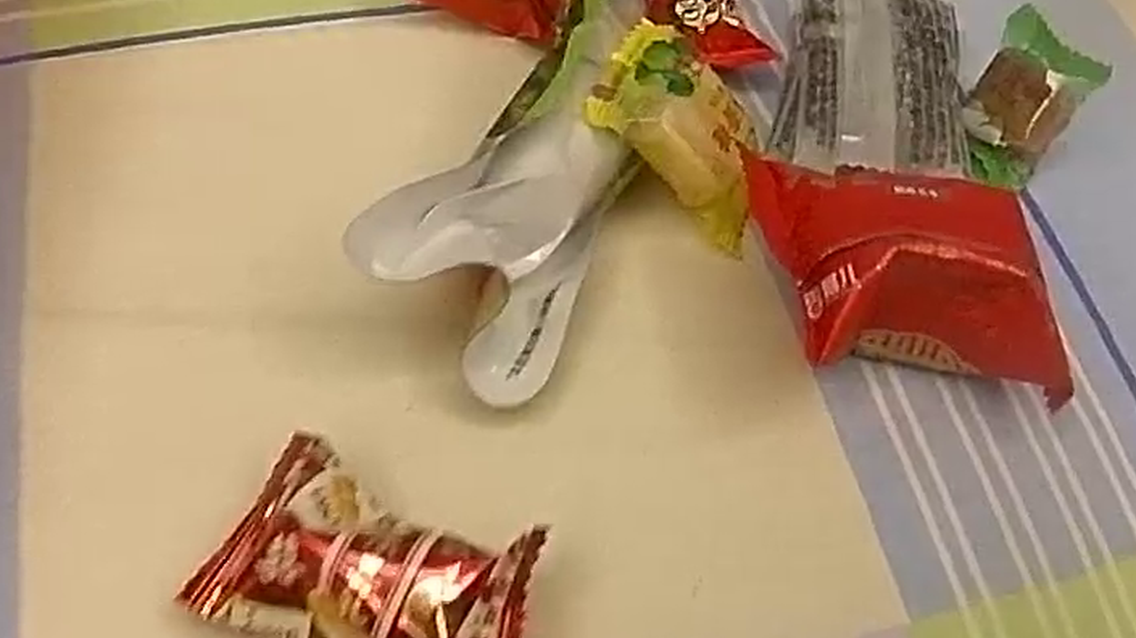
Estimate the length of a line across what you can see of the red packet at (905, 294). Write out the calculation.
Real span: about 3.5 cm
Opposite edges: (893, 359), (927, 175)
Apparent span = sqrt((927 - 893)^2 + (359 - 175)^2) = 187 px
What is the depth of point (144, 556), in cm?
18.7
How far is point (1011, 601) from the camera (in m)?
0.198
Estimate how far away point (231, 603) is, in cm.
17.8
